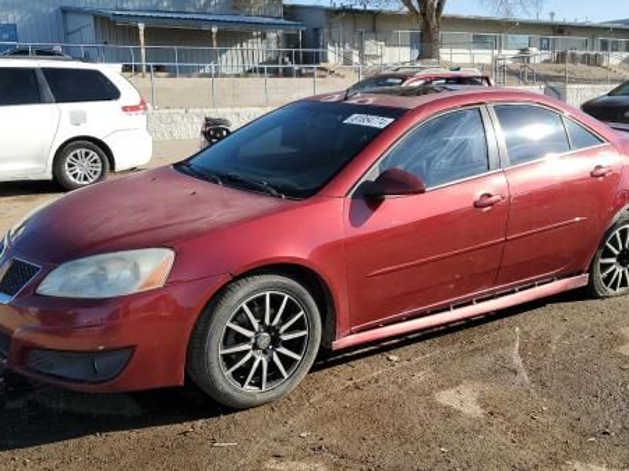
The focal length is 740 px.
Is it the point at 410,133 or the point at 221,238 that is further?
the point at 410,133

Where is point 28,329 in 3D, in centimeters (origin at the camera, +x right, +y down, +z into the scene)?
(-131, 43, 340)

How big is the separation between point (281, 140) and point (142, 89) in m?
17.6

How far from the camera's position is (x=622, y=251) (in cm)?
530

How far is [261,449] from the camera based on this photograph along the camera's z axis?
3.33 m

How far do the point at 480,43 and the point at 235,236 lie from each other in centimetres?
4196

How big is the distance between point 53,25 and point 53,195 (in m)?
25.7

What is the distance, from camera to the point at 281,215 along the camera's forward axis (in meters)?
3.68

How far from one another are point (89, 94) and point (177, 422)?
708 cm

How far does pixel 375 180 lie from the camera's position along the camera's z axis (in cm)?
391

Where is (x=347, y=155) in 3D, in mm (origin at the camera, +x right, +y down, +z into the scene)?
(189, -450, 4129)

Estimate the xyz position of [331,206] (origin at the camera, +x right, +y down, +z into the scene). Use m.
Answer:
(0.09, -0.15, 3.82)

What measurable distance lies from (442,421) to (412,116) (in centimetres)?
174

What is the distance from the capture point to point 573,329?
188 inches

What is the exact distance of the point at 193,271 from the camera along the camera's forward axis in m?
3.40

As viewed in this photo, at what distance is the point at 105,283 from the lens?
336 cm

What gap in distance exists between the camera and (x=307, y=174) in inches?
162

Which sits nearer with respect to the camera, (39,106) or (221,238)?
(221,238)

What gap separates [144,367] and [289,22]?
113 feet

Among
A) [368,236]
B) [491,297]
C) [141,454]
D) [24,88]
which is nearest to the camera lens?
[141,454]

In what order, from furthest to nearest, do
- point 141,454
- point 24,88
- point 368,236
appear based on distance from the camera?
point 24,88
point 368,236
point 141,454

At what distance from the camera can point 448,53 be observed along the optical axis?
39857mm

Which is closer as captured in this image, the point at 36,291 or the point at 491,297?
the point at 36,291
